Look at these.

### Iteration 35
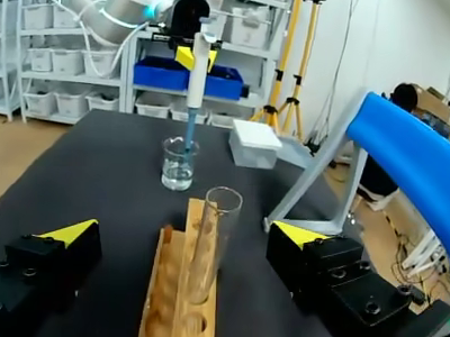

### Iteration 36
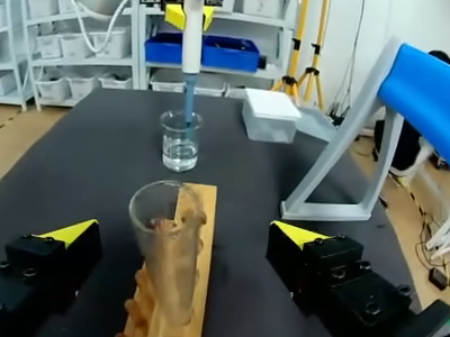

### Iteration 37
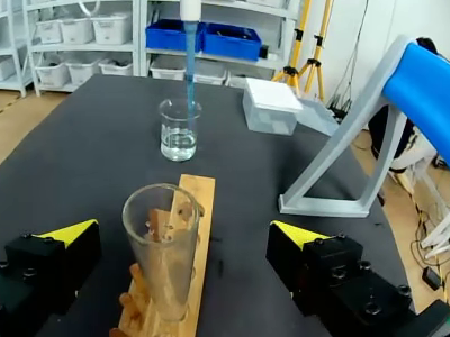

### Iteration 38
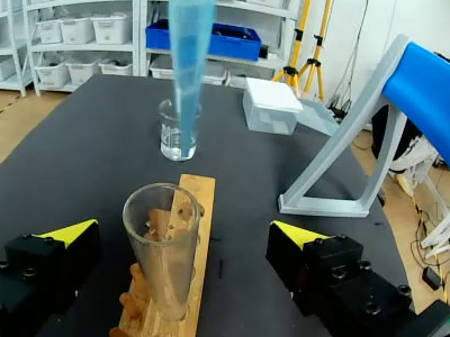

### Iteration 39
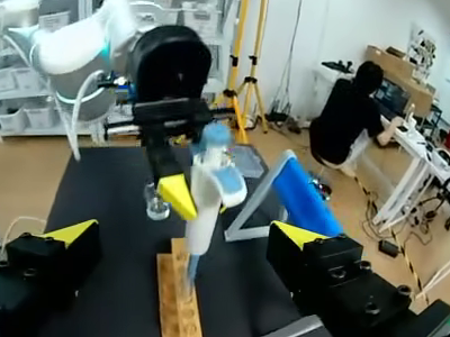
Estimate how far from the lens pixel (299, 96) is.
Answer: 280.7 cm
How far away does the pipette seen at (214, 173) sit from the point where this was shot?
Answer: 15.6 cm
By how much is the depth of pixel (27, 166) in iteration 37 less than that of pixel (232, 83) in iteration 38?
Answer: 164.9 cm
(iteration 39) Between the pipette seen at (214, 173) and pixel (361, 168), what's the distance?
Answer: 264.7 cm
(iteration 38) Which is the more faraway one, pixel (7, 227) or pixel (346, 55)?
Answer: pixel (346, 55)
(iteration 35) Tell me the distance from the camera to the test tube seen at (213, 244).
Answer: 14.4 cm
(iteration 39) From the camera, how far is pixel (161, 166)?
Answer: 19.0 cm
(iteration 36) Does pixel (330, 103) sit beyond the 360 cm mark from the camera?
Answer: nope
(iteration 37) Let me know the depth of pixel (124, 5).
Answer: 166.0 cm
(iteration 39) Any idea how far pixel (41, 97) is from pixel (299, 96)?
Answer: 296.2 cm
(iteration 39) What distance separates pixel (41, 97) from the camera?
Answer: 173.2 cm
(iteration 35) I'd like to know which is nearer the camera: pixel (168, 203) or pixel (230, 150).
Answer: pixel (168, 203)
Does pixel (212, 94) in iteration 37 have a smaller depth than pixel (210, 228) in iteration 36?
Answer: nope
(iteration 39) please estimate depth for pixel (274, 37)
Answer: 224.1 cm
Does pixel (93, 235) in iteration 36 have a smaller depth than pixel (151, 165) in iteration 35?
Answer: yep
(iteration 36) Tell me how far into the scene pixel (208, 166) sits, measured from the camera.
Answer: 40.5 cm
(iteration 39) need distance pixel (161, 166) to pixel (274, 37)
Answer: 255.0 cm
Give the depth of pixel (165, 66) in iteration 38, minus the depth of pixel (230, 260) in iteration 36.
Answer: 157.7 cm
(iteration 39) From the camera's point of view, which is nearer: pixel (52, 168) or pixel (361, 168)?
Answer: pixel (52, 168)
